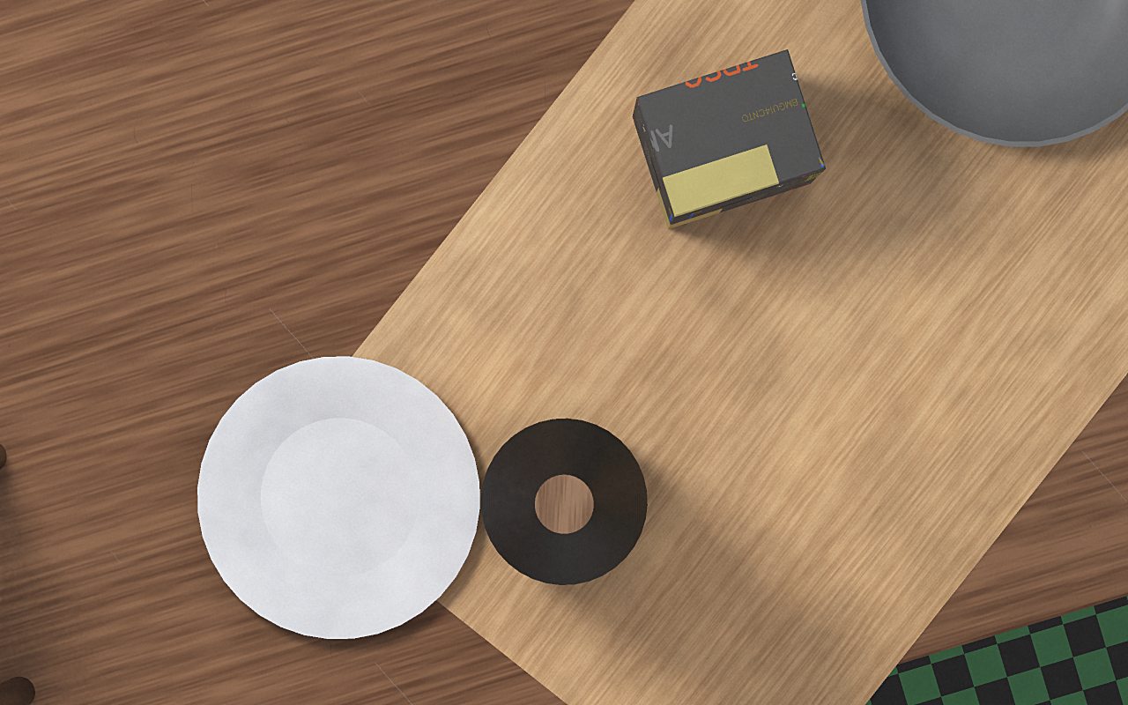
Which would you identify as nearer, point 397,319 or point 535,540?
point 535,540

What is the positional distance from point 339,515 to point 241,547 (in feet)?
0.196

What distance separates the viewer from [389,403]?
102.56 inches

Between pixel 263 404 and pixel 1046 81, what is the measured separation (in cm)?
48.9

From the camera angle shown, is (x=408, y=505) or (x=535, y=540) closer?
(x=535, y=540)

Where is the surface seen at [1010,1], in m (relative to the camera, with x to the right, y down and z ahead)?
(0.258, -0.203, 2.616)

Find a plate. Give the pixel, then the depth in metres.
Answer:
(338, 497), 2.611 metres

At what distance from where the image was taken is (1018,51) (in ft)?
8.581

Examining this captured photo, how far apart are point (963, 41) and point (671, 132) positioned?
0.241 m

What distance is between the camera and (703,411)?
261.6 cm

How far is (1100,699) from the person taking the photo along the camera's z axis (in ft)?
11.588

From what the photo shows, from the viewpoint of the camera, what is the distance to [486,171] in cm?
261.9

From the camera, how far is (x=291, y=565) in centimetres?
260.9

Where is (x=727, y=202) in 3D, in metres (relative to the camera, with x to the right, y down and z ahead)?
(0.090, -0.083, 2.491)

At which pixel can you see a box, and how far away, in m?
(728, 138), 2.458 m

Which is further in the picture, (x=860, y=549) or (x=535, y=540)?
(x=860, y=549)

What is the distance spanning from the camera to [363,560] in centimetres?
261.1

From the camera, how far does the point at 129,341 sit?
103.04 inches

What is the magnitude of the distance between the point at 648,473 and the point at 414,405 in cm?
14.1
